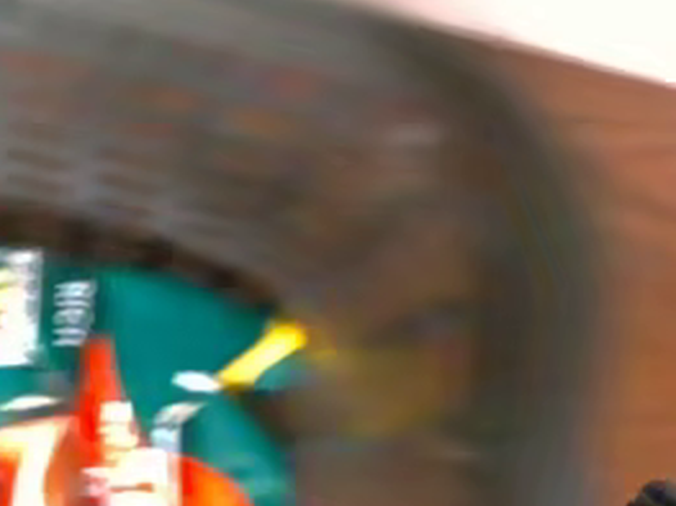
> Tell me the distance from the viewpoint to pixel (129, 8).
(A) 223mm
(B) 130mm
(A)
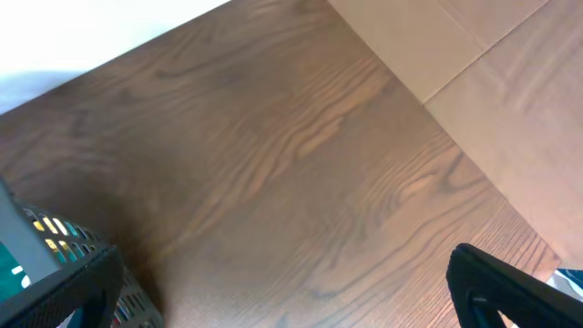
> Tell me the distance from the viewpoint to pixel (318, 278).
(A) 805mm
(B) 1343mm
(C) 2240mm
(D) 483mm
(D)
